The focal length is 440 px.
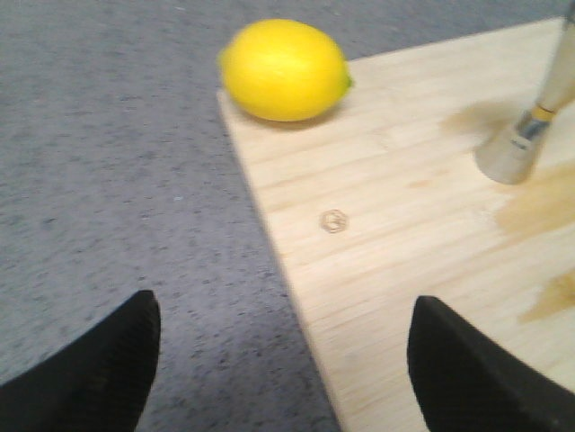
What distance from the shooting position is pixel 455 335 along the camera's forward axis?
92mm

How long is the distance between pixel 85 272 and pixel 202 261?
0.068 metres

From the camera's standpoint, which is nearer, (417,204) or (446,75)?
(417,204)

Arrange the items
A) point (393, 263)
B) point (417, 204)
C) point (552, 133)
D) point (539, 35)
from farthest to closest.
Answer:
point (539, 35), point (552, 133), point (417, 204), point (393, 263)

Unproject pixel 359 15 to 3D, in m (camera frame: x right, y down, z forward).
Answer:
(0.069, -0.174, 0.427)

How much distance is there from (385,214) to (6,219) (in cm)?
23.8

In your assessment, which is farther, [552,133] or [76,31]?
[76,31]

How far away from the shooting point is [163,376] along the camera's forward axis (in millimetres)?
236

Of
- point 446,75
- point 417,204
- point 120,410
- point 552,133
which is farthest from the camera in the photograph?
point 446,75

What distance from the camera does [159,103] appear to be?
34.3 cm

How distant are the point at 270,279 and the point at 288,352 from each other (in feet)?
0.145

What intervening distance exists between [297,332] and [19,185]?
8.05 inches

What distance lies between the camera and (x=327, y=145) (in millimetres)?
308

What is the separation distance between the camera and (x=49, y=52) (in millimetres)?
366

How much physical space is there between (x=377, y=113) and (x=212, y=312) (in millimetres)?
185

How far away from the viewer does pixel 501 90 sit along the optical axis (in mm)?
355

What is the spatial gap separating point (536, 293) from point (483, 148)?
0.348ft

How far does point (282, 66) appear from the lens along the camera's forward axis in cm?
27.2

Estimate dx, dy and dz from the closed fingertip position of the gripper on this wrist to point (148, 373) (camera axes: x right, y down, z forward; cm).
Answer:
(-3.2, 0.8, -1.2)

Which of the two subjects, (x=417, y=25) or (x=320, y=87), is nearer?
(x=320, y=87)

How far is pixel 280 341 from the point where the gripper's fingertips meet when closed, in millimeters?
143

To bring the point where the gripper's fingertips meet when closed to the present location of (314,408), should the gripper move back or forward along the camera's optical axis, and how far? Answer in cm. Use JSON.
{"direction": "forward", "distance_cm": 11.7}

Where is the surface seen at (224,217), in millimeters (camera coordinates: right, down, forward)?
(-42, 13, 292)

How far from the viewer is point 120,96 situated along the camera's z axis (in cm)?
34.4

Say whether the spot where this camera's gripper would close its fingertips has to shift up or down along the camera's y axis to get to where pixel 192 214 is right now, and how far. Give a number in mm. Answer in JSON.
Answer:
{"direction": "up", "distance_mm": 22}

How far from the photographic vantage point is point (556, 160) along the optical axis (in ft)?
1.040

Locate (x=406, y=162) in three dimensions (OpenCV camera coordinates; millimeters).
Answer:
(82, -24, 305)
